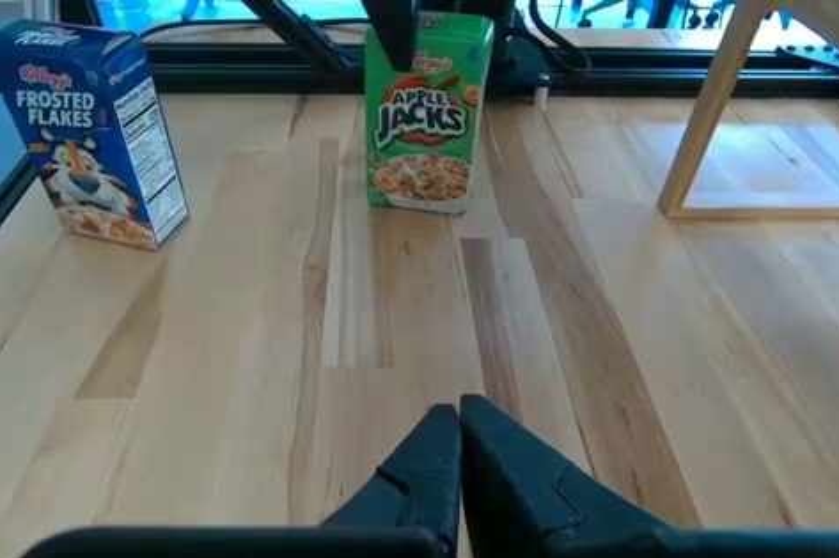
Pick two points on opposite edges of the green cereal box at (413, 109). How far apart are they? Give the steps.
Actual span ~ 7.2 cm
Edges: (366, 104), (479, 116)
Apparent span = sqrt((479 - 366)**2 + (116 - 104)**2) = 114 px
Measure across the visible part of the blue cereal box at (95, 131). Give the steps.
Actual span ~ 8.4 cm
Edges: (29, 153), (160, 110)
Apparent span = sqrt((160 - 29)**2 + (153 - 110)**2) = 138 px
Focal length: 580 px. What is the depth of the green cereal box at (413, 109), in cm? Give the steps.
Distance = focal length * actual span / apparent span = 580 * 7.2 / 114 = 36.6 cm
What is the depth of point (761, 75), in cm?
56.9
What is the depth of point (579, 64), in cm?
56.4
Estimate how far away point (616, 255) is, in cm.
38.9
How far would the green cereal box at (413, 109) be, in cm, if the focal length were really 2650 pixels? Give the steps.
Distance = focal length * actual span / apparent span = 2650 * 7.2 / 114 = 167.4 cm
